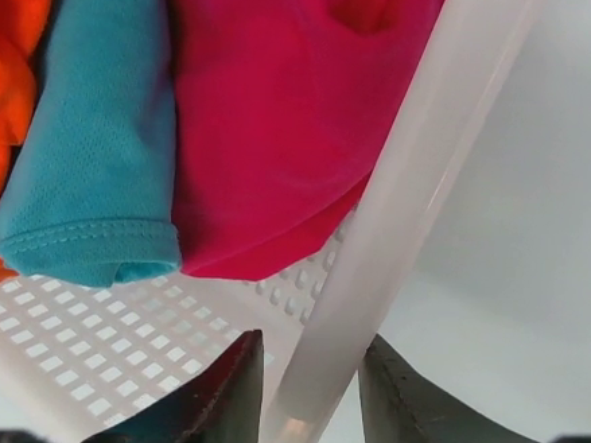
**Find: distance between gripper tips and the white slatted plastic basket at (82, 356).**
I estimate 0.125 metres.

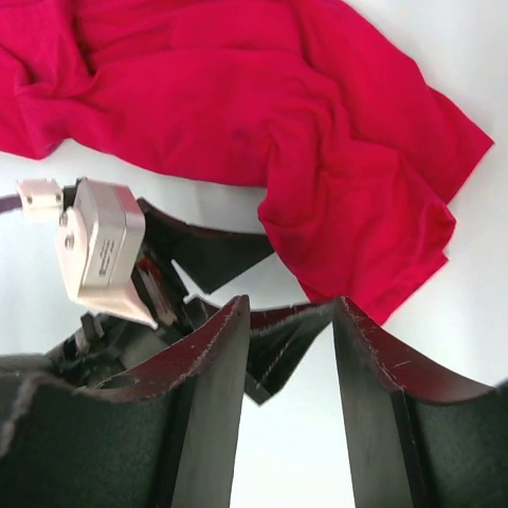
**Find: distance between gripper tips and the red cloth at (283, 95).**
I estimate 0.208 metres.

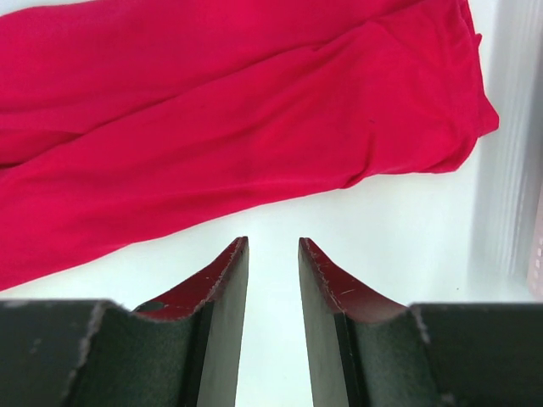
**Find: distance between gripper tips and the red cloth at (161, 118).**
I estimate 0.158 metres.

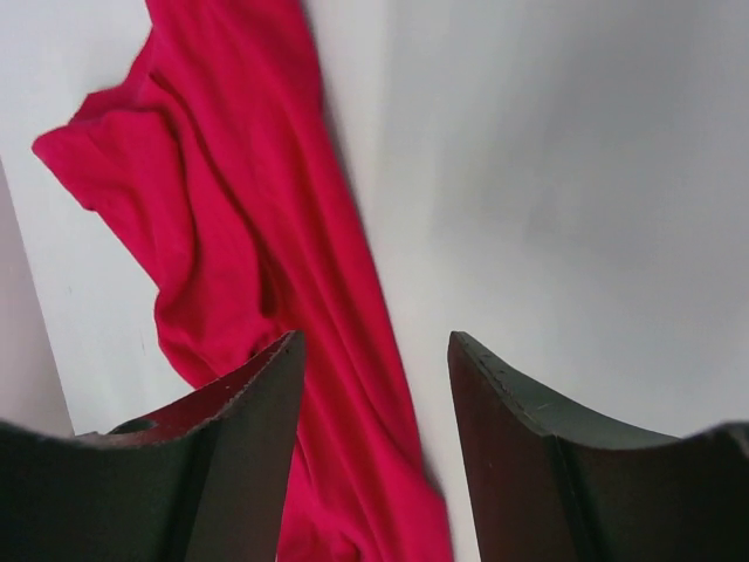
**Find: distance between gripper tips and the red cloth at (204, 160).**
I estimate 0.167 metres.

